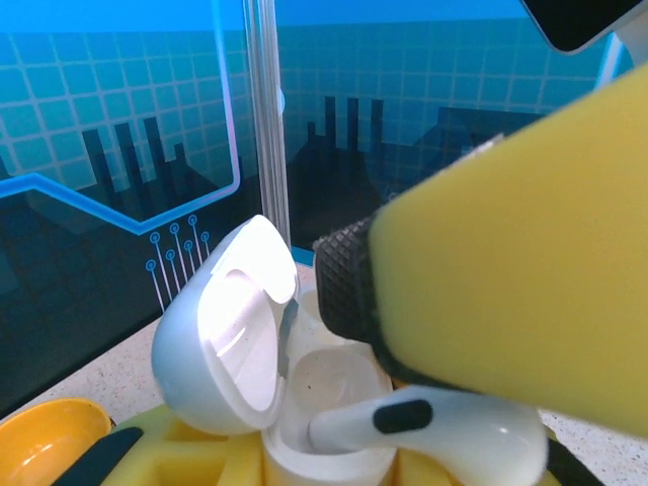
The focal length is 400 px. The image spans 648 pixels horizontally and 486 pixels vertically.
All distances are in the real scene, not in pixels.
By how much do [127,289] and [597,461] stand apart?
613 mm

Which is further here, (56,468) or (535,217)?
(56,468)

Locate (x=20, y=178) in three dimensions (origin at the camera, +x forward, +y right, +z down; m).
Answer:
(0.431, -0.335, -0.070)

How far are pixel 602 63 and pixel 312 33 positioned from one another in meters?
0.402

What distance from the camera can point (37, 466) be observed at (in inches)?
14.25

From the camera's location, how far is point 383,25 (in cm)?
56.2

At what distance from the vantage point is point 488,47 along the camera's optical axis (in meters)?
0.504

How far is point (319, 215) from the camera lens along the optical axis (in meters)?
0.771

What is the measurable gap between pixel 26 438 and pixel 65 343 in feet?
0.547

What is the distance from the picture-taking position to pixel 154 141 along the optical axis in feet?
1.833

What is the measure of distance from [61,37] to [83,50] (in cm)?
2.4

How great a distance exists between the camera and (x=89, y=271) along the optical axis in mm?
520

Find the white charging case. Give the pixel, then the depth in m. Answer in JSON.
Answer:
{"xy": [329, 389], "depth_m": 0.068}

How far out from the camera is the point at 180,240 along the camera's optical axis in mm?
639

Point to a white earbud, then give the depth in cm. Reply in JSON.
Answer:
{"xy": [430, 430], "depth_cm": 4.8}

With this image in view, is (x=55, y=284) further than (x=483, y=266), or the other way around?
(x=55, y=284)

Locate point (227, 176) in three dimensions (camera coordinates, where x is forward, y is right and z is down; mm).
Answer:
(693, -170, -116)

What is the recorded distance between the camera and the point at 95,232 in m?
0.516
